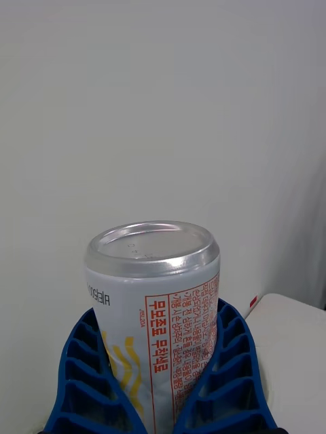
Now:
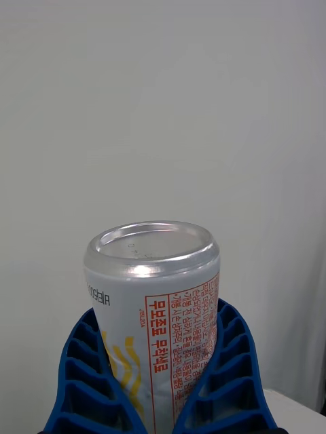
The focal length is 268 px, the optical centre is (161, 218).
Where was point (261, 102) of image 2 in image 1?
[259, 78]
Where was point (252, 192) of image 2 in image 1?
[254, 154]
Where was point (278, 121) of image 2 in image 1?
[275, 88]
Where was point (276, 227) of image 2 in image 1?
[276, 176]
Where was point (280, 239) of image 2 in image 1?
[280, 184]
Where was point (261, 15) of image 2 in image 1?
out of view
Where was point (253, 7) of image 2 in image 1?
out of view
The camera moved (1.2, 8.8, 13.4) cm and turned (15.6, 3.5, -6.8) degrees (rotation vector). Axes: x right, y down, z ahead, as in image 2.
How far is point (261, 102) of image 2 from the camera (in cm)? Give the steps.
Same point in image 1: (259, 78)
Lens distortion: small
Without the rotation = (259, 78) rotated by (-15.6, -3.5, 6.8) degrees = (243, 173)
Shift in y = 173 − 102 = 71 px
Pixels from centre = 173 − 218 = -45 px
Depth = (focal length × move down − pixels from centre × move ahead) ÷ shift = (268 × 8.8 − (-45) × 13.4) ÷ 71 = (2358.4 − (-603)) ÷ 71 = 2961.4 ÷ 71 = 41.7 cm
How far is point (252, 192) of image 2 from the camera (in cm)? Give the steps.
Same point in image 1: (254, 154)
Lens distortion: small
Without the rotation = (254, 154) rotated by (-15.6, -3.5, 6.8) degrees = (237, 238)
Shift in y = 238 − 192 = 46 px
Pixels from centre = 238 − 218 = 20 px
Depth = (focal length × move down − pixels from centre × move ahead) ÷ shift = (268 × 8.8 − 20 × 13.4) ÷ 46 = (2358.4 − 268) ÷ 46 = 2090.4 ÷ 46 = 45.4 cm
